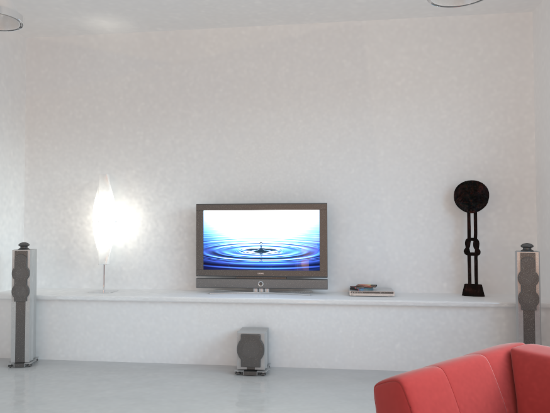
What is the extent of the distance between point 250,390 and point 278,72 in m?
3.30

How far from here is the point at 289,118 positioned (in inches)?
235

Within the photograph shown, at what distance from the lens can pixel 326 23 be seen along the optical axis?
5964mm

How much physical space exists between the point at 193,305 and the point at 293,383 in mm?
1273

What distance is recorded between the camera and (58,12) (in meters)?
5.61

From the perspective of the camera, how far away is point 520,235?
18.6ft

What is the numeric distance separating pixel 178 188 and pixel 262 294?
1.52 metres

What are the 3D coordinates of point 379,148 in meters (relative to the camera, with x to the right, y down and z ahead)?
(1.09, -0.61, 5.85)

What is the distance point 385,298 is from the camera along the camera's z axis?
17.4 ft

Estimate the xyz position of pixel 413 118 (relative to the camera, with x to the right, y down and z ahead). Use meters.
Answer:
(1.43, -0.92, 5.83)

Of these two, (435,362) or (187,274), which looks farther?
(187,274)

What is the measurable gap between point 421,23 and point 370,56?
2.04 feet

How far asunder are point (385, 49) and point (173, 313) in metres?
3.47

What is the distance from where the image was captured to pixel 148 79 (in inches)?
243

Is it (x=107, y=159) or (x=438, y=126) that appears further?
(x=107, y=159)

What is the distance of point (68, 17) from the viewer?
575 centimetres

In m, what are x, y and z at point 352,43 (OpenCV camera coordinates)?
(0.82, -1.73, 5.93)

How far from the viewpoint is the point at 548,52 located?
17.4ft

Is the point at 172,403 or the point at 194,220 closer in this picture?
the point at 172,403

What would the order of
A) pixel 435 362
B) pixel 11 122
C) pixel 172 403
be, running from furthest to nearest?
1. pixel 11 122
2. pixel 435 362
3. pixel 172 403

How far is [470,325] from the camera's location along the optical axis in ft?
16.8

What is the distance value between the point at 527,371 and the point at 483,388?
9.1 inches

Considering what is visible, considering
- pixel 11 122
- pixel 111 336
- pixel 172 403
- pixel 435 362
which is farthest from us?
pixel 11 122
